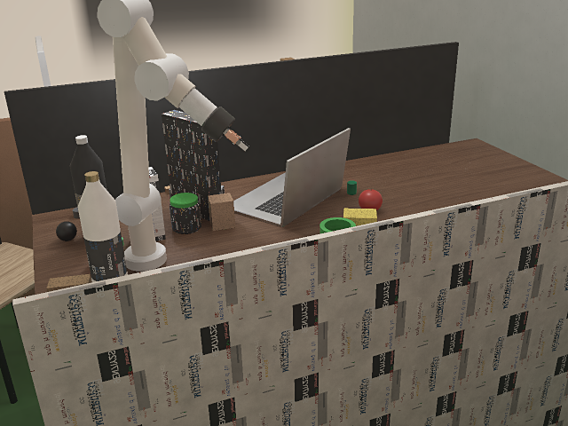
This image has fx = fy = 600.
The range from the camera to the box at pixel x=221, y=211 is 1.79 m.
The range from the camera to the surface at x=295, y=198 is 1.81 m.
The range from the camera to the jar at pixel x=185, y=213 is 1.76 m.
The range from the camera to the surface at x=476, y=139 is 2.48 m.
